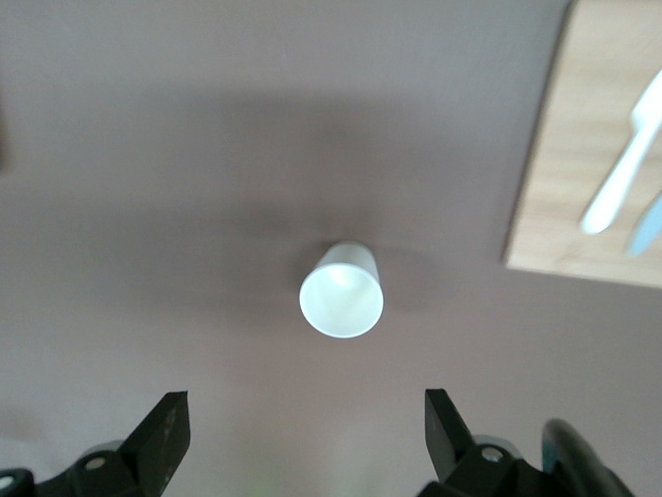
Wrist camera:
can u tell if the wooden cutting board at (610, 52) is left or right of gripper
Right
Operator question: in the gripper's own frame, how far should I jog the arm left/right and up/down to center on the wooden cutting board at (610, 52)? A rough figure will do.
Right by 24cm, up by 20cm
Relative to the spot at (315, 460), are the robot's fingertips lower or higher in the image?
Higher
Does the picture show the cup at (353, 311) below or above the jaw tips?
Above
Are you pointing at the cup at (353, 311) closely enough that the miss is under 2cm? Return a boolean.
False
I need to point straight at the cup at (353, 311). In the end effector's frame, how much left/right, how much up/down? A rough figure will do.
Right by 3cm, down by 3cm
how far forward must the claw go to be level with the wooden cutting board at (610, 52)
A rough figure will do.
18cm
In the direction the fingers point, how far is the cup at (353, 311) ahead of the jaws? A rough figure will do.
23cm
